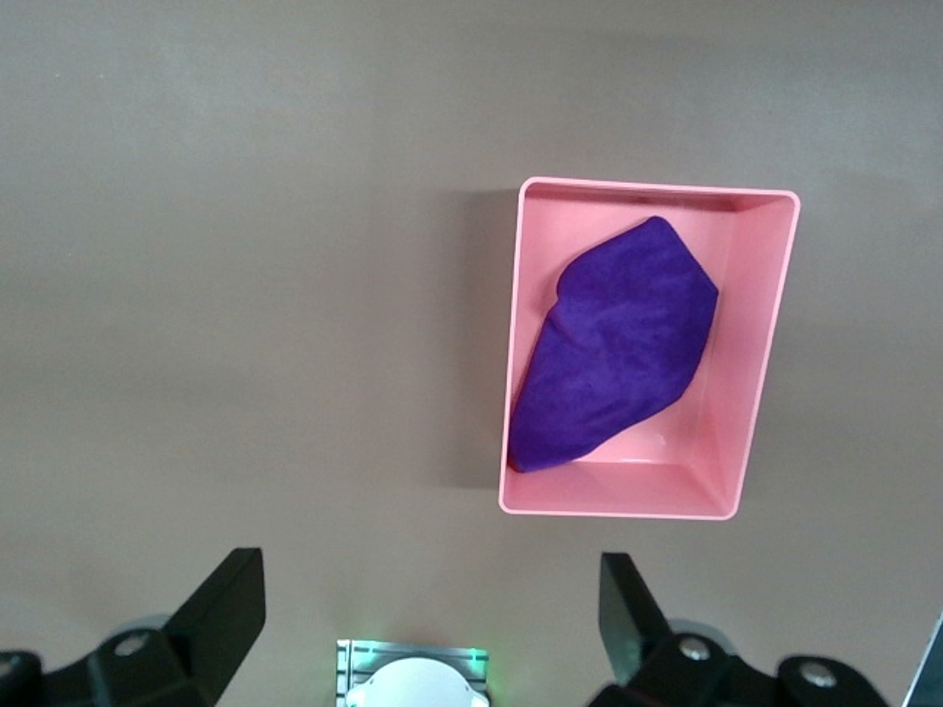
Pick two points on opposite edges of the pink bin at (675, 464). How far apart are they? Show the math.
Real size ≈ 25.1 cm
Edges: (510, 343), (766, 360)
Apparent size = sqrt((766 - 510)^2 + (360 - 343)^2) = 257 px
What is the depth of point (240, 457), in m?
0.655
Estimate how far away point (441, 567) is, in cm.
70.3
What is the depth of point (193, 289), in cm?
59.7
